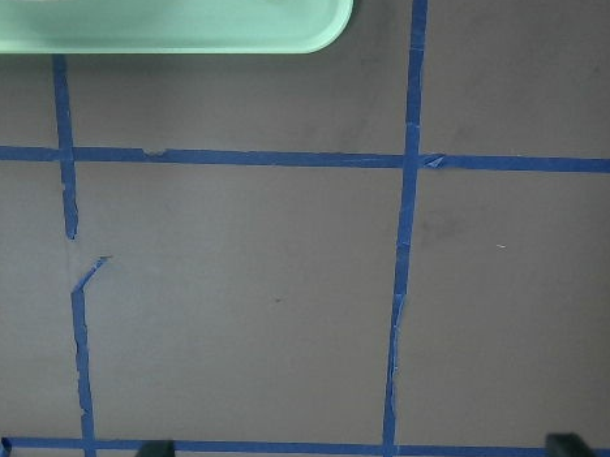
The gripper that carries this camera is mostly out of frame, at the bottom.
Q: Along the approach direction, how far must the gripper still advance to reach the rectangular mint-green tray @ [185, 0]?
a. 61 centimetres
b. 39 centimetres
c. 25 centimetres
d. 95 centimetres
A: c
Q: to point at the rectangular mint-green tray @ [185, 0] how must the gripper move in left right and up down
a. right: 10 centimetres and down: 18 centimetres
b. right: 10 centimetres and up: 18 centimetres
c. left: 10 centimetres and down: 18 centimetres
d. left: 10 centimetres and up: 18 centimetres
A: d
